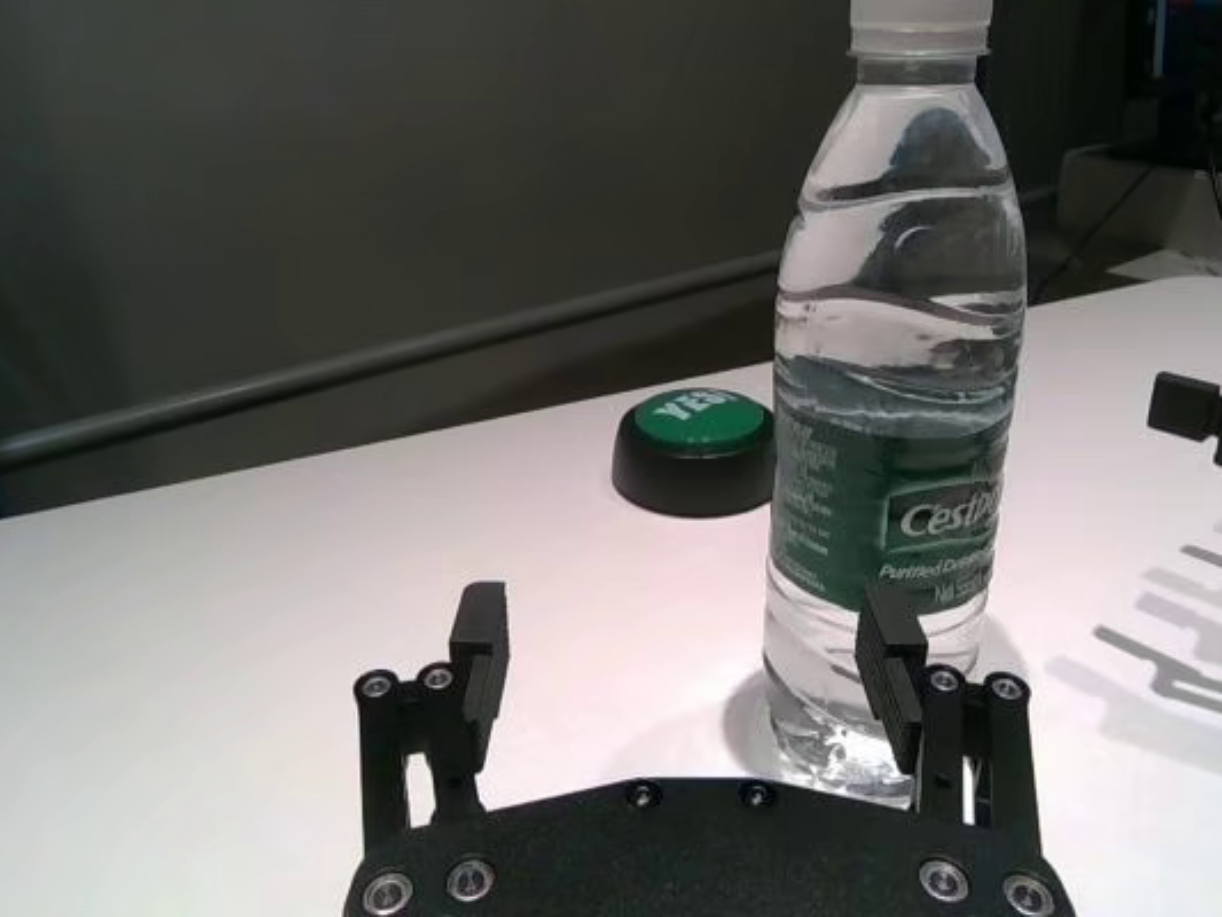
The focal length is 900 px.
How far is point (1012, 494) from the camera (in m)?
0.426
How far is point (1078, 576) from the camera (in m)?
0.363
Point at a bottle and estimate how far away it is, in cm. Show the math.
Location: (897, 370)
Edges: (773, 376), (1015, 386)
Apparent span = sqrt((1015 - 773)**2 + (386 - 376)**2) = 242 px
Physical span ~ 6.1 cm
Distance from the camera = focal length * physical span / apparent span = 900 * 6.1 / 242 = 22.7 cm
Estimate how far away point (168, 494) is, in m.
0.461
